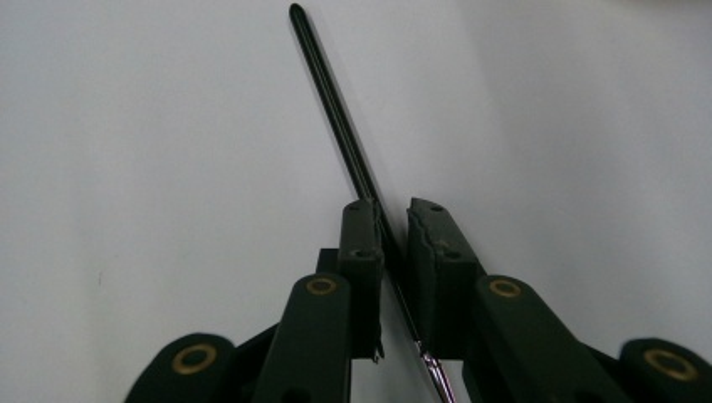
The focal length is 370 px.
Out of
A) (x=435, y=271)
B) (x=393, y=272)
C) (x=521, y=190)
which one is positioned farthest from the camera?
(x=521, y=190)

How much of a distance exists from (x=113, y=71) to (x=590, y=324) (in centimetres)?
17.4

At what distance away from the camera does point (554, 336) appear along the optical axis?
0.181ft

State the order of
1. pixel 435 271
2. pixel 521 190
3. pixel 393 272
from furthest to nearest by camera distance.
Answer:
pixel 521 190 > pixel 393 272 > pixel 435 271

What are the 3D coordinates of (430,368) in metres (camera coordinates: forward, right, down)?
(0.089, 0.018, 0.041)

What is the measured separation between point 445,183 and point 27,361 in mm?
138

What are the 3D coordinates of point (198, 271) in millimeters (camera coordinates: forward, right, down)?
(112, -48, 22)

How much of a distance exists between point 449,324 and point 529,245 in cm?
5.1

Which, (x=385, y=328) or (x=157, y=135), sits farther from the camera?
(x=157, y=135)

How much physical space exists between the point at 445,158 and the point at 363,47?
47 mm

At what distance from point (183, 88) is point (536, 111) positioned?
11.8 centimetres

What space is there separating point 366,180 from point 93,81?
0.335 ft

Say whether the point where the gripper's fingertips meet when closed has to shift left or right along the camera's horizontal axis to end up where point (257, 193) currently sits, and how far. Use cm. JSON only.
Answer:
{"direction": "left", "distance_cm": 4.0}

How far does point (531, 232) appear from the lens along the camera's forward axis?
11.1 cm

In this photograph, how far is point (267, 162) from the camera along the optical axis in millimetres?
118

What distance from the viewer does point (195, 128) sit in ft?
0.398

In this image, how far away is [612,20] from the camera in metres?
0.122

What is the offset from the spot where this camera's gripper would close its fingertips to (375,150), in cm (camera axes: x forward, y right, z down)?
(0.5, -0.2, -2.3)

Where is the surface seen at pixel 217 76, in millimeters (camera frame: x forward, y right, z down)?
(124, -47, -43)

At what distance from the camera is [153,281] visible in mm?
112

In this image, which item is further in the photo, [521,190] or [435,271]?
[521,190]

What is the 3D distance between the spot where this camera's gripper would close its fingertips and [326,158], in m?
0.028

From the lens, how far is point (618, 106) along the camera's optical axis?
117 millimetres

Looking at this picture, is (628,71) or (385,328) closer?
(385,328)

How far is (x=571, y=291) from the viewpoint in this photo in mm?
107

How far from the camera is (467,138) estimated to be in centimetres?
11.7

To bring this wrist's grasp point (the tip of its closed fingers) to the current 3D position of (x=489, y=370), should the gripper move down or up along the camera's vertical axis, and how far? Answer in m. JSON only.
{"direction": "down", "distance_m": 0.023}
